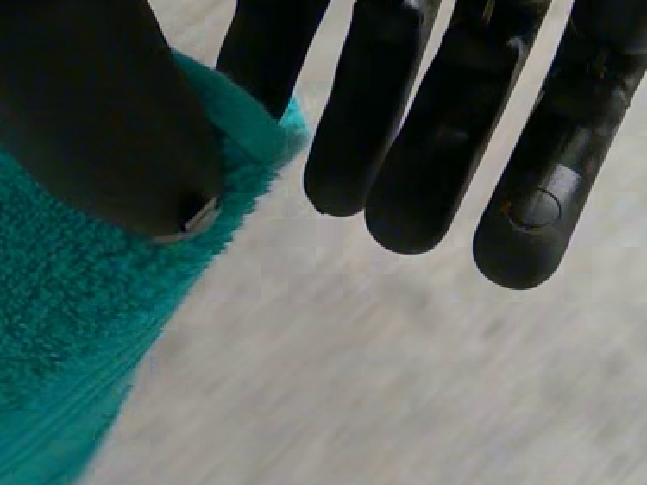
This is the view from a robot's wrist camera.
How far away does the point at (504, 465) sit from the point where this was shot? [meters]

0.532 meters

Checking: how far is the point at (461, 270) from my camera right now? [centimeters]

57.2 centimeters

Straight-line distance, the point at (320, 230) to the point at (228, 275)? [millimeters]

84 millimeters

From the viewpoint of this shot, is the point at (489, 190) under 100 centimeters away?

yes

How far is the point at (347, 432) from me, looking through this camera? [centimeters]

52.4 centimeters

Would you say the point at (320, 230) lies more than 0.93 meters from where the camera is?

no

